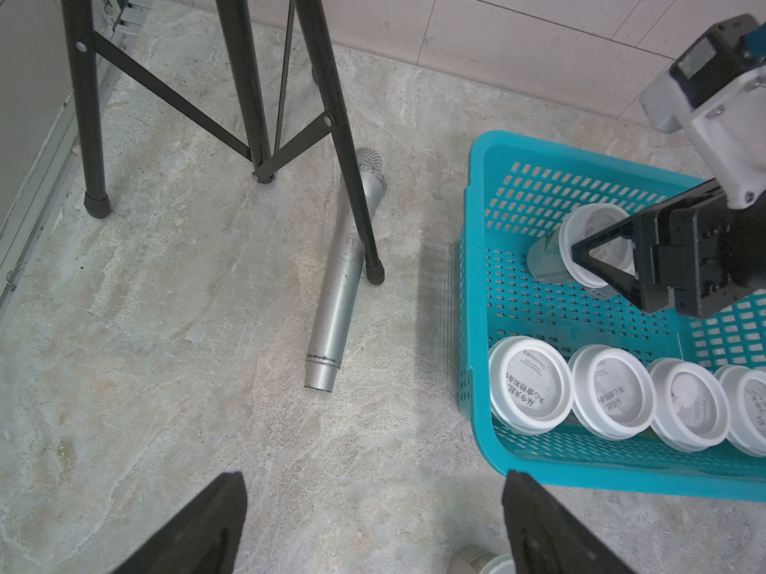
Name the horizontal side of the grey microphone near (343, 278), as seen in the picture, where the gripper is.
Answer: Right
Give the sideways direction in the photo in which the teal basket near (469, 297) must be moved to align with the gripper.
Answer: Left
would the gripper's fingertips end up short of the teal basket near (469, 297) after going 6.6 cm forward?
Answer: Yes
